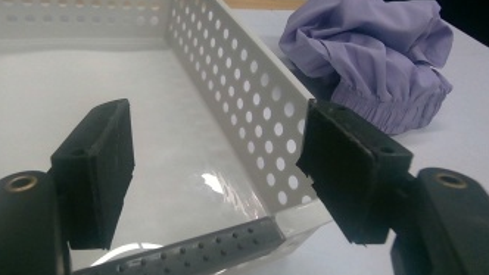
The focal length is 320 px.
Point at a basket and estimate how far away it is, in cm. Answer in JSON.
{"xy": [236, 78], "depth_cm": 23.7}
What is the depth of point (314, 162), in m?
0.100
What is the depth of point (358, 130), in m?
0.086
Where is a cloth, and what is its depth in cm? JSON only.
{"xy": [367, 56], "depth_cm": 27.3}
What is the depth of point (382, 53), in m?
0.274
